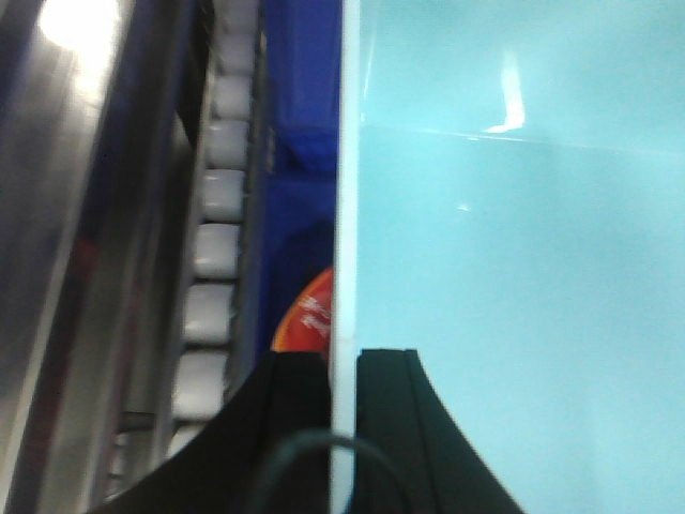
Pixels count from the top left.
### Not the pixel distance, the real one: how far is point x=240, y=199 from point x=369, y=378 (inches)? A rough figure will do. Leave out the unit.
9

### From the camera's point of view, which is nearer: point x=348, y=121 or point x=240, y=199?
point x=348, y=121

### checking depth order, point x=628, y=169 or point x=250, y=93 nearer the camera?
point x=628, y=169

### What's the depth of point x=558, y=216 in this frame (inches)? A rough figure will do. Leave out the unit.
9

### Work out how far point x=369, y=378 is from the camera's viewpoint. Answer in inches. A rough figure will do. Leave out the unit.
4

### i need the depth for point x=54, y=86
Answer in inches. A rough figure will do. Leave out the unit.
12

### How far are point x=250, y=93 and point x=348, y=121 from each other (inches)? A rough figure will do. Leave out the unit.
9

